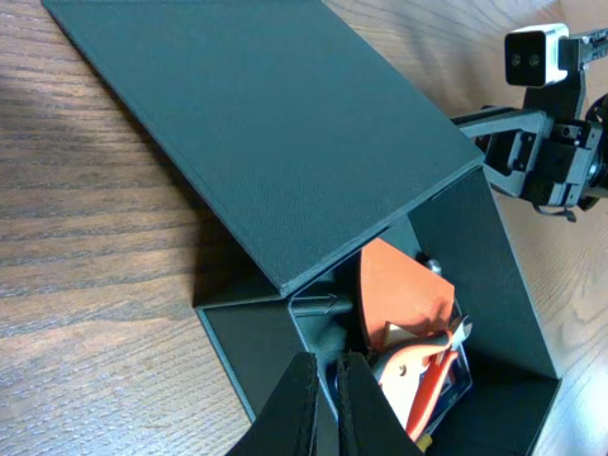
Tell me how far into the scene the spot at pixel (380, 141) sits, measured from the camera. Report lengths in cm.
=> Depth: 23.8 centimetres.
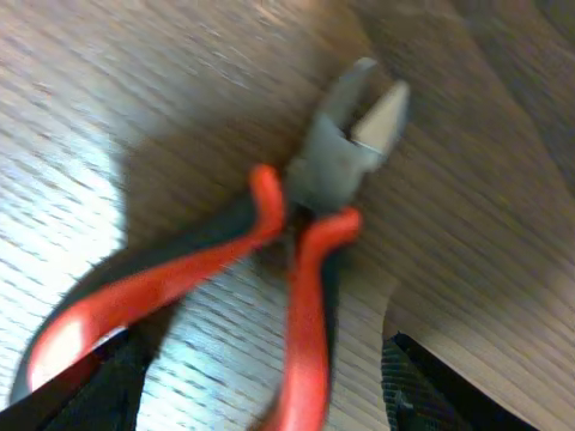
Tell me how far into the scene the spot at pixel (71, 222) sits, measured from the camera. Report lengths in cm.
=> Depth: 8.4 centimetres.
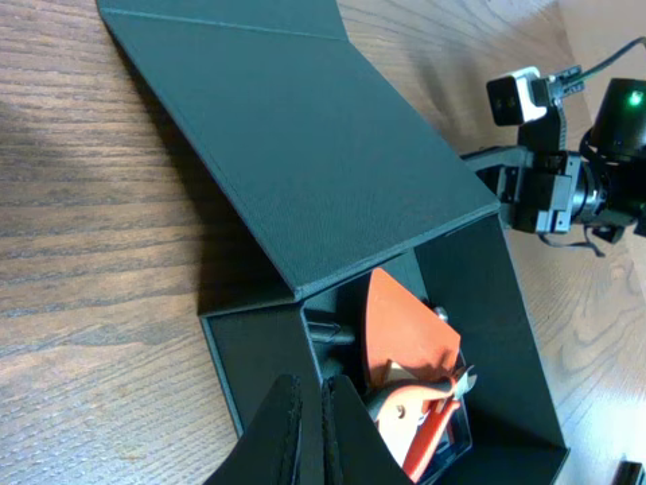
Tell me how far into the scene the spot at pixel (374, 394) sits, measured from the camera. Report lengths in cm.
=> Depth: 24.6 centimetres.
